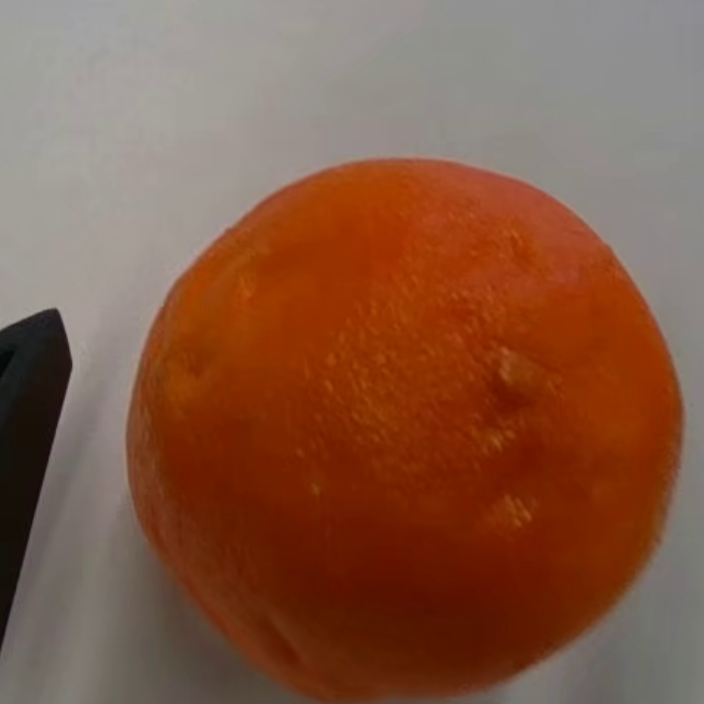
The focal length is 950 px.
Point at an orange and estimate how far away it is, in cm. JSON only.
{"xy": [407, 423], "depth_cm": 10.3}
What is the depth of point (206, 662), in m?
0.160
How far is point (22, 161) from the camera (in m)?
0.166
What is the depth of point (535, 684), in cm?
17.3
